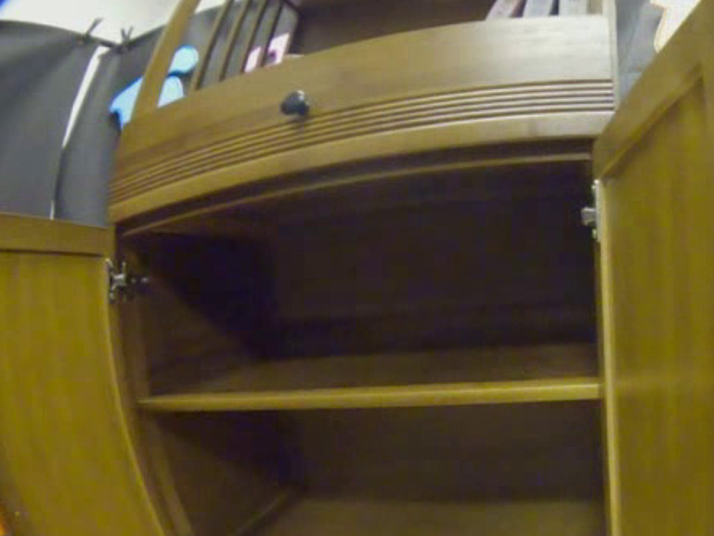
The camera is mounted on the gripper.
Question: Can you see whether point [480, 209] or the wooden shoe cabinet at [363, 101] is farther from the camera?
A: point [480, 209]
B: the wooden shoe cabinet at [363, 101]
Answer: A

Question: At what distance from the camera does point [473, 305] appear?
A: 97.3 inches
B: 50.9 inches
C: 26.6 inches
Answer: C

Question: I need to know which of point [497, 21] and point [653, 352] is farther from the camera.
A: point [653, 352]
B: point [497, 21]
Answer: B

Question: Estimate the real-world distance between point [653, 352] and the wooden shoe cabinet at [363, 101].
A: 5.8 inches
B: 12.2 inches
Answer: B

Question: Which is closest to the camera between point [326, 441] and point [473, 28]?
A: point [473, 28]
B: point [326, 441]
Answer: A

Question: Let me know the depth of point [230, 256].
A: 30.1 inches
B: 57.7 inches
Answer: A

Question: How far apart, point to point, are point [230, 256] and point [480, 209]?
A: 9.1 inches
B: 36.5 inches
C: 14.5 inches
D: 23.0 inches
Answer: C

